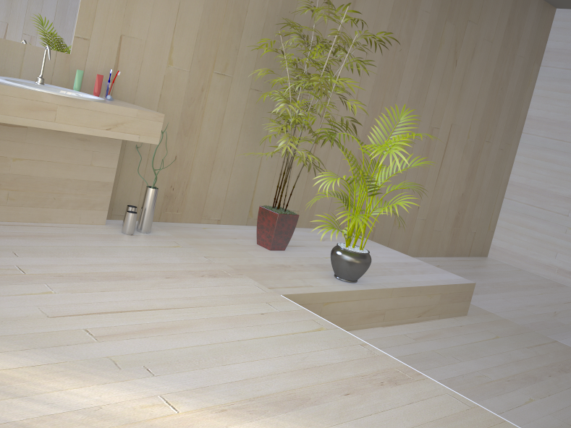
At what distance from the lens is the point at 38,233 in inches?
137

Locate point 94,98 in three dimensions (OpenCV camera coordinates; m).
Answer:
(-1.00, -0.60, 3.31)

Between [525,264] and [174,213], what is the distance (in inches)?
185

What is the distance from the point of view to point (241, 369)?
2.40 m

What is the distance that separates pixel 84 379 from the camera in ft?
6.73

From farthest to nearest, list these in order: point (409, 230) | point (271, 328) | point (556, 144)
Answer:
point (556, 144)
point (409, 230)
point (271, 328)

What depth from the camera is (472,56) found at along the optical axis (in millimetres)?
6436

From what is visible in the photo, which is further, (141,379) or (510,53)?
(510,53)

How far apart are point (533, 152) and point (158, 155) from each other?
4.94 metres

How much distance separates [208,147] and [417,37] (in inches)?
95.0

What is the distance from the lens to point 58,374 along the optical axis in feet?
6.71

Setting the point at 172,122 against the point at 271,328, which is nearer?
the point at 271,328

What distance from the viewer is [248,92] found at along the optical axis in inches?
182

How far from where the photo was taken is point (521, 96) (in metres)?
7.33

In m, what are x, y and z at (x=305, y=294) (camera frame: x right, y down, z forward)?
(0.11, 0.44, 3.56)

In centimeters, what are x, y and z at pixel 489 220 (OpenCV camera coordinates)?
(241, 7, 762)

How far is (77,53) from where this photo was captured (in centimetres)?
368

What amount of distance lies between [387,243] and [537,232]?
218 centimetres

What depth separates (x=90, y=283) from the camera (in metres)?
2.92

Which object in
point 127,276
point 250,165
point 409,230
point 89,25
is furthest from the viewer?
point 409,230

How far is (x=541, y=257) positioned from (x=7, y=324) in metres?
6.40

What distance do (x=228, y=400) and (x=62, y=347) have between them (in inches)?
24.0

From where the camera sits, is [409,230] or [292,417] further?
[409,230]
